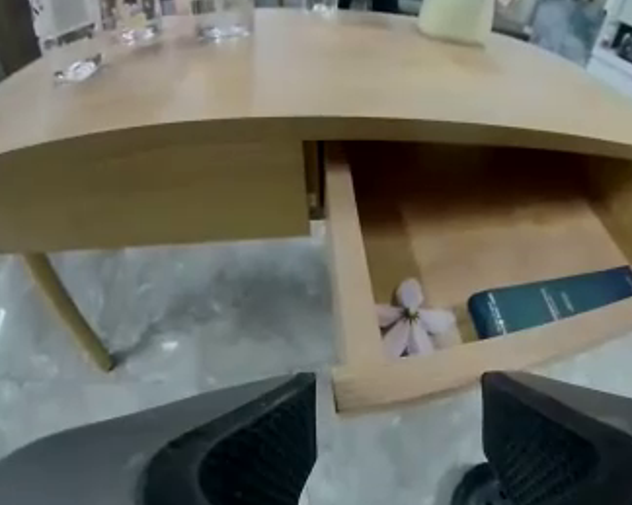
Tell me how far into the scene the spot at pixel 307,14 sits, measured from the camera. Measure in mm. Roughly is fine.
409 mm
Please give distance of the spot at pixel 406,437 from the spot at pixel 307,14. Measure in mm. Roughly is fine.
706 mm
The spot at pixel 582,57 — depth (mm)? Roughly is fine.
1835 mm
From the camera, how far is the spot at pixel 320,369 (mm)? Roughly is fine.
507 mm
